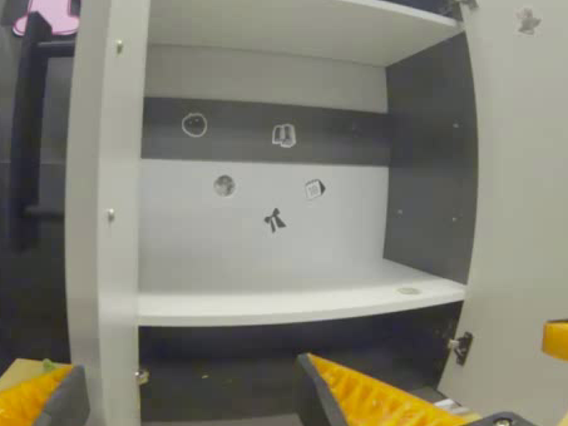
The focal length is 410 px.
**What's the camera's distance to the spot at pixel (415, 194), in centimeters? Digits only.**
76.6

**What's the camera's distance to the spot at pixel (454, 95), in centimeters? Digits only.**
64.6

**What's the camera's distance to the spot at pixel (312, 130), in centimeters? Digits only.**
79.7

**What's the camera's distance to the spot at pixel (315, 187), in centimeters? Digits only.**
81.3

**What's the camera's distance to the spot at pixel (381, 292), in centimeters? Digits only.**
58.8

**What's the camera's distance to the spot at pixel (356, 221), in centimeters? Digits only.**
84.7

